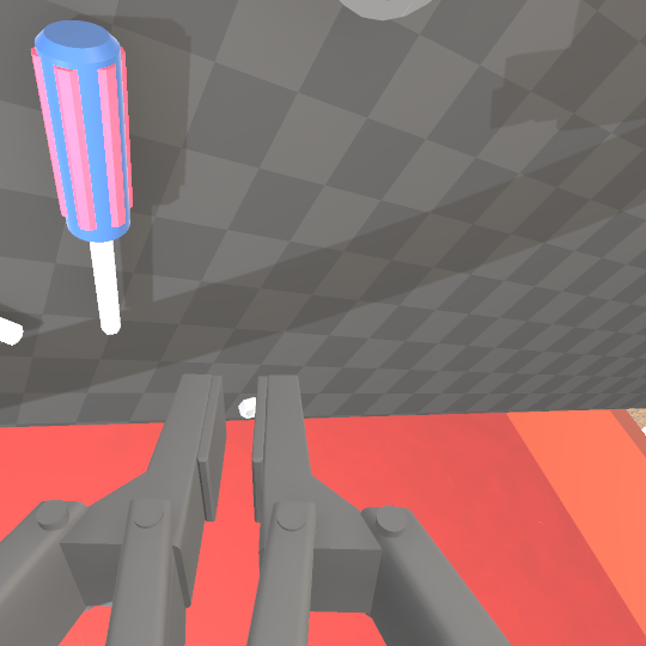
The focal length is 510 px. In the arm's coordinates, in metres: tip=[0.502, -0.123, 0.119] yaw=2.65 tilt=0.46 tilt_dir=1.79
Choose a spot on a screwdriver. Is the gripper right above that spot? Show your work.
Screwdriver: pixel (89, 142)
Going straight down, the gripper lands at: (153, 101)
Offset right in the picture ~ -0.024 m
Offset up in the picture ~ 0.004 m
Picture right, in the arm's axes = (cos(yaw), sin(yaw)) = (cos(2.65), sin(2.65)) = (-0.882, 0.472)
Picture up, in the arm's axes = (-sin(yaw), cos(yaw)) = (-0.472, -0.882)
Move = offset right * picture right + offset up * picture up = -0.024 * (-0.882, 0.472) + 0.004 * (-0.472, -0.882) = (0.019, -0.015) m
New position = tip + move = (0.502, -0.123) + (0.019, -0.015) = (0.521, -0.138) m
Distance to move = sqrt(0.019**2 + (-0.015)**2) = 0.024 m
Lined up (within 0.02 m)? 0.024 >= 0.02, so no
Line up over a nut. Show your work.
Nut: pixel (248, 408)
Going straight down, the gripper lands at: (153, 101)
Offset right in the picture ~ 0.019 m
Offset up in the picture ~ -0.246 m
Picture right, in the arm's axes = (cos(yaw), sin(yaw)) = (cos(2.65), sin(2.65)) = (-0.882, 0.472)
Picture up, in the arm's axes = (-sin(yaw), cos(yaw)) = (-0.472, -0.882)
Move = offset right * picture right + offset up * picture up = 0.019 * (-0.882, 0.472) + (-0.246) * (-0.472, -0.882) = (0.099, 0.226) m
New position = tip + move = (0.502, -0.123) + (0.099, 0.226) = (0.601, 0.103) m
Distance to move = sqrt(0.099**2 + 0.226**2) = 0.247 m
Lined up before the move (within 0.02 m)? 0.247 >= 0.02, so no
